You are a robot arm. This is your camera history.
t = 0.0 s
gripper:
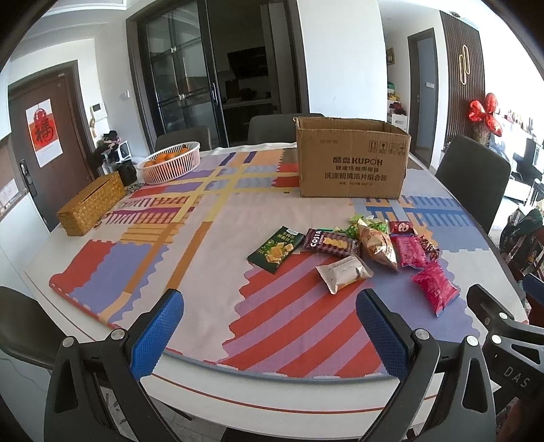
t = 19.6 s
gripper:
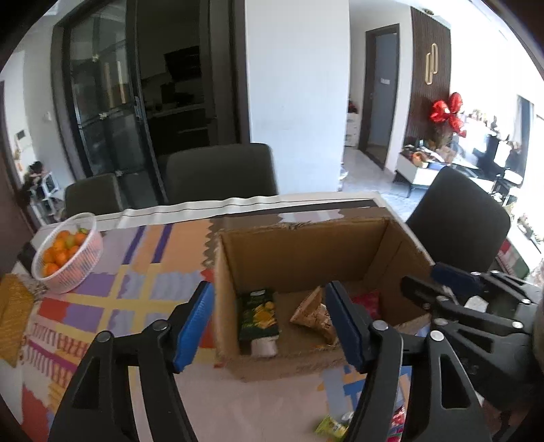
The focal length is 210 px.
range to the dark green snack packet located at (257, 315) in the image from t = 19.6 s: 27.3 cm.
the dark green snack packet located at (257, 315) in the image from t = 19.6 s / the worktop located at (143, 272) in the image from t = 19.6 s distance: 27.0 cm.
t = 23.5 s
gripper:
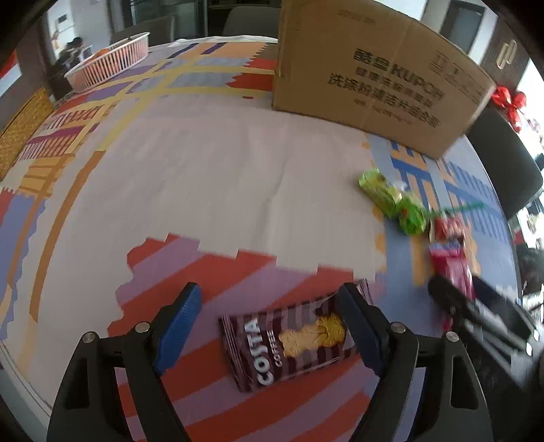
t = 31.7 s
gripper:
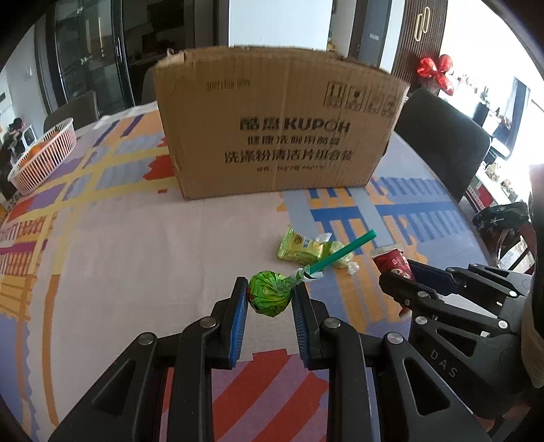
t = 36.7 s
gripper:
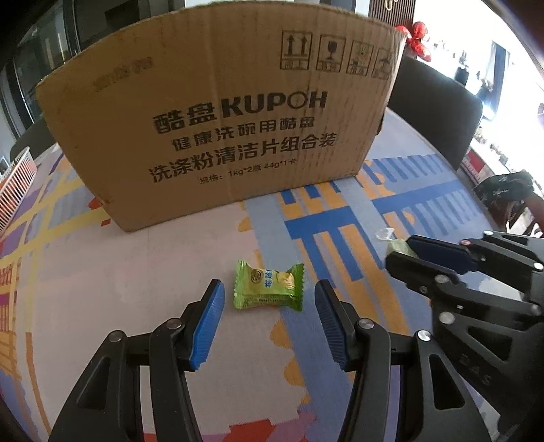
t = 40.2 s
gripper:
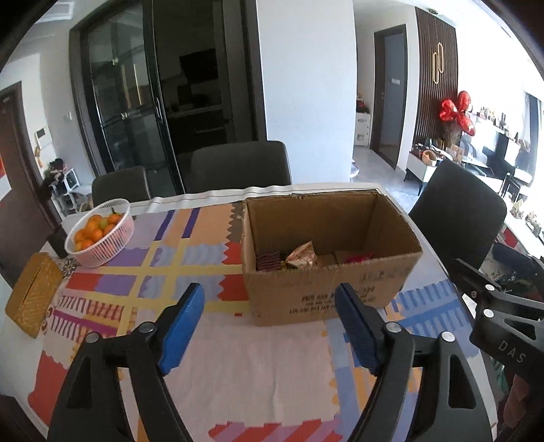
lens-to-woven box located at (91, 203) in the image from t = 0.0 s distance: 47.6 cm.
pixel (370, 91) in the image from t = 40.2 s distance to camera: 259.3 cm.
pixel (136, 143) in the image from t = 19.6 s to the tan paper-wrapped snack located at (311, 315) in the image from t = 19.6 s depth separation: 92.7 cm.
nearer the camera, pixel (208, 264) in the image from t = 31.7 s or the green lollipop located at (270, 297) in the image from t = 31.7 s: The green lollipop located at (270, 297) in the image from t = 31.7 s.
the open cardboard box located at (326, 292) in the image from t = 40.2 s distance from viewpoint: 24.8 cm.
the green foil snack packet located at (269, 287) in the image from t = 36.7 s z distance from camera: 12.4 cm.
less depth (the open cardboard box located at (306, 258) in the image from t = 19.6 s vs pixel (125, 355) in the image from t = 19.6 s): Pixel (125, 355) in the image from t = 19.6 s.
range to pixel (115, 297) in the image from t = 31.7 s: 15.0 cm.
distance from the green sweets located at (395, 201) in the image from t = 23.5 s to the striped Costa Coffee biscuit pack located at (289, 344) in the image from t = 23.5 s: 13.0 cm.
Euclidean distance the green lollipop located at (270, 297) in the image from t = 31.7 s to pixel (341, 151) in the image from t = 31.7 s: 16.7 cm.
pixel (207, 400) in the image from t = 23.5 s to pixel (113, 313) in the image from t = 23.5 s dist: 8.2 cm.
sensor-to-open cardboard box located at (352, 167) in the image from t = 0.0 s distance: 37.4 cm.
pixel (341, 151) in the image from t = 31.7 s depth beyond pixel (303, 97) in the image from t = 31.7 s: 5.3 cm.
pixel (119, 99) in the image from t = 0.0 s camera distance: 139.9 cm.
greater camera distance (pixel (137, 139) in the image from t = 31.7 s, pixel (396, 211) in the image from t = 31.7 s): Pixel (137, 139) in the image from t = 31.7 s.
